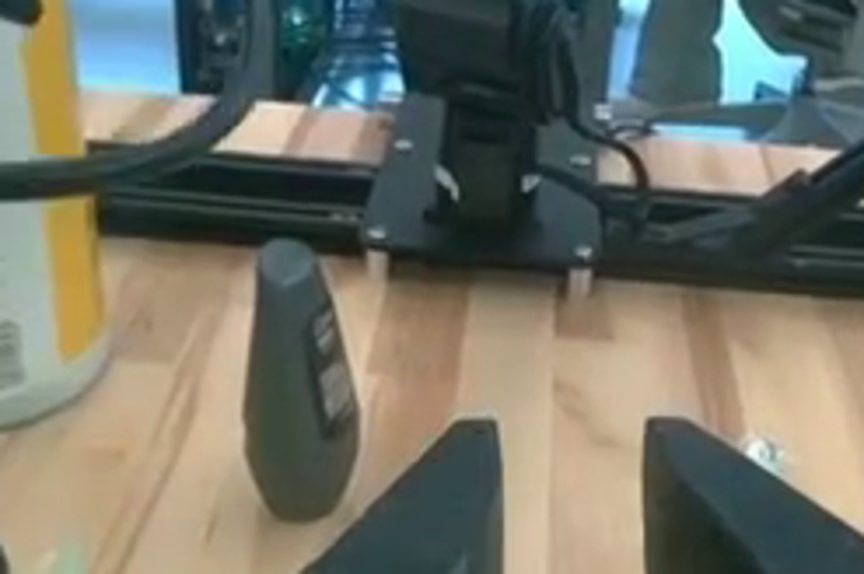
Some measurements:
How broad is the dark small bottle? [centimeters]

3.8 cm

